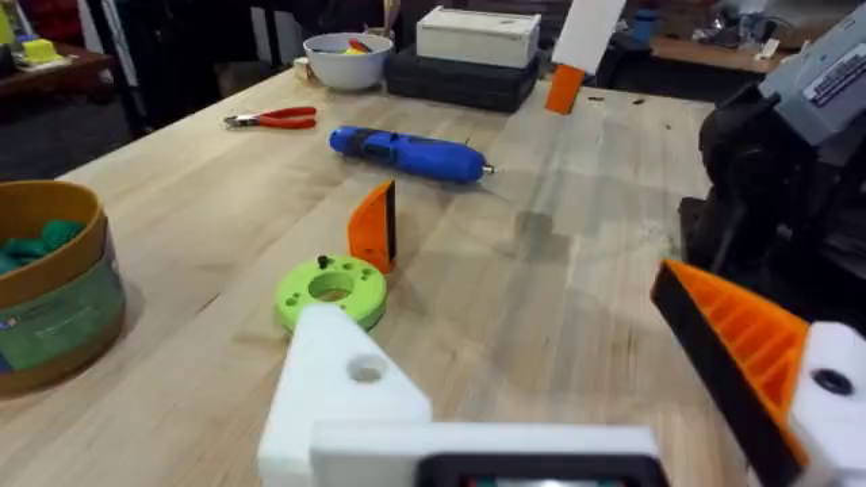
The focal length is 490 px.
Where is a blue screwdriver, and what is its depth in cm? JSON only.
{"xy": [405, 153], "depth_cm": 58.8}
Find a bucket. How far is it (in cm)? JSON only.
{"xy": [49, 292], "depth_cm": 30.8}
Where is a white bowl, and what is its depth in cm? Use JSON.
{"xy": [349, 57], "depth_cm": 78.3}
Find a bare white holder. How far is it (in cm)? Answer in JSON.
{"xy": [355, 386], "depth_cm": 12.4}
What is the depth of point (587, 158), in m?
0.659
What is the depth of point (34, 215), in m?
0.384
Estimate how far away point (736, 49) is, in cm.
158.0
